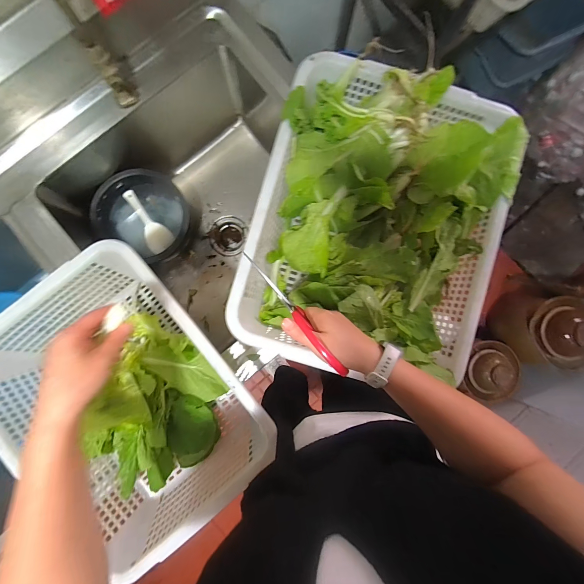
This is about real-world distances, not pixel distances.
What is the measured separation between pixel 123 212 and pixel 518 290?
1.718m

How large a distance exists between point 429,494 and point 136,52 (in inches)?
34.35

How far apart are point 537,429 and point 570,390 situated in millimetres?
249

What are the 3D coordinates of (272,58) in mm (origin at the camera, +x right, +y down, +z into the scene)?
(-42, -498, 612)

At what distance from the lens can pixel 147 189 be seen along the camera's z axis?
2.497ft

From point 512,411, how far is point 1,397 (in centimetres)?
162.6

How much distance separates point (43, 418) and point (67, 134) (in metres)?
0.610

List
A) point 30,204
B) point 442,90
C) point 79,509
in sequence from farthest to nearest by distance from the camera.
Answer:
point 30,204 > point 442,90 > point 79,509

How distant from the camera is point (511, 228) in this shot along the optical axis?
150.9 cm

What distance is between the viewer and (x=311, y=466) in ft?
1.145

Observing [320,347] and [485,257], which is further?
[485,257]

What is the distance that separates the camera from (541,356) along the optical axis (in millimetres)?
1186

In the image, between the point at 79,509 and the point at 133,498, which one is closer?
the point at 79,509

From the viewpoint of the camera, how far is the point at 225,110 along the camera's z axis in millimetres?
795

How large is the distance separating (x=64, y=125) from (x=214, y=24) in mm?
379

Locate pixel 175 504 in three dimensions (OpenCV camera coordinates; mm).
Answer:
(-202, 367, 497)

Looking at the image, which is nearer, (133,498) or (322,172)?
(322,172)

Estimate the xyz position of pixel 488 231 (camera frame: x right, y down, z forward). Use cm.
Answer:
(31.8, -9.8, 46.5)

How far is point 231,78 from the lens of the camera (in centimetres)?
68.1

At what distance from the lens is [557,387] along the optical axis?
1184 millimetres

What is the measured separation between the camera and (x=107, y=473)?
1.720ft

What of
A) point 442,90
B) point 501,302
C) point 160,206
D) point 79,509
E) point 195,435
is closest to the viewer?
point 79,509

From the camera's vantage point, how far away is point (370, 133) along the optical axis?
460mm
